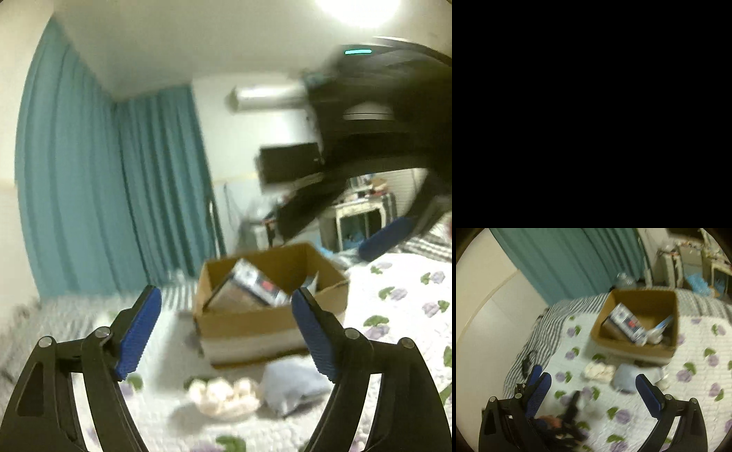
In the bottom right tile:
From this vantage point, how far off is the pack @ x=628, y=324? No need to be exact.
24 cm
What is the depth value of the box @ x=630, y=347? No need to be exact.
22 cm
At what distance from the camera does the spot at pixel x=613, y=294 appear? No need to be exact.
33 cm
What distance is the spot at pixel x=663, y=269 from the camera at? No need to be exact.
114 cm
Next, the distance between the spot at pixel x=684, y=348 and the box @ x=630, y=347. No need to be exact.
19 cm
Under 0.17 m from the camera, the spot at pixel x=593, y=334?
nope
